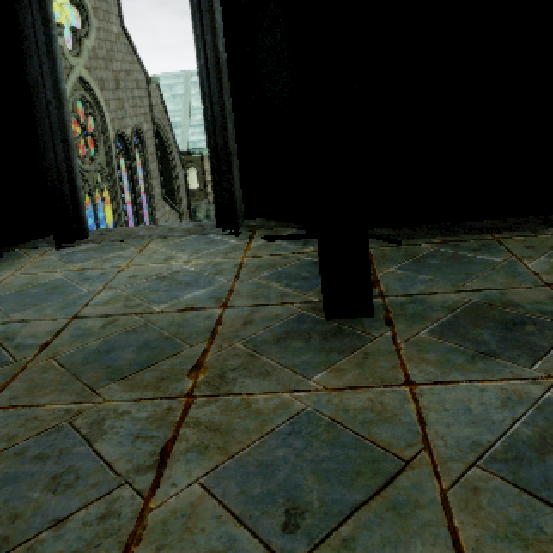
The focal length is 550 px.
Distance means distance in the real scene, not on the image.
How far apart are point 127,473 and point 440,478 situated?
1.36 m

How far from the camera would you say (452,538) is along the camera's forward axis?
218 cm

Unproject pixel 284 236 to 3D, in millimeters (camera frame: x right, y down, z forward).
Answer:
(87, -464, 5871)

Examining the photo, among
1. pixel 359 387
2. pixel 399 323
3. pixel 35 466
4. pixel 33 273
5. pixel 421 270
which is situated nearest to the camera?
pixel 35 466

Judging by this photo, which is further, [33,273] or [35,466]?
[33,273]

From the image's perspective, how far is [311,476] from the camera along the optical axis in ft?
8.36

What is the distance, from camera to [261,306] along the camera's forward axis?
429 centimetres

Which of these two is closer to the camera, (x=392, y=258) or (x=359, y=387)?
(x=359, y=387)

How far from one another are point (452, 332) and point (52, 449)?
2368mm

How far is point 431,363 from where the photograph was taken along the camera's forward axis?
329 centimetres

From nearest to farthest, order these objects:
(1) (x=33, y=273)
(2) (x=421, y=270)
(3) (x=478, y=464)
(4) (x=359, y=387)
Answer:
1. (3) (x=478, y=464)
2. (4) (x=359, y=387)
3. (2) (x=421, y=270)
4. (1) (x=33, y=273)

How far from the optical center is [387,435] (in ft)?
9.00

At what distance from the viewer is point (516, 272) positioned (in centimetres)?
440

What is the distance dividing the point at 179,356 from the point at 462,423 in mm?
1766

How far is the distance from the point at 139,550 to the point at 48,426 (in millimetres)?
1095

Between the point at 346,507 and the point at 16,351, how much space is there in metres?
2.68

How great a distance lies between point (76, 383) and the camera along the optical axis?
11.5ft

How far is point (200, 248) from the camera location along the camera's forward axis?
19.5 feet

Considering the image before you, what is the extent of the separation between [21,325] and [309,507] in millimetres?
2995

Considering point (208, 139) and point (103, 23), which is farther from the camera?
point (103, 23)

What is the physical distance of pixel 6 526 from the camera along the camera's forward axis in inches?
97.4

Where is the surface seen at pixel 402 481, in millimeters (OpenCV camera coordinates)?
(520, 808, 2461)

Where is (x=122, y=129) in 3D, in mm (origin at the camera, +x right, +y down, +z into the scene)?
(-6793, -6562, 23533)
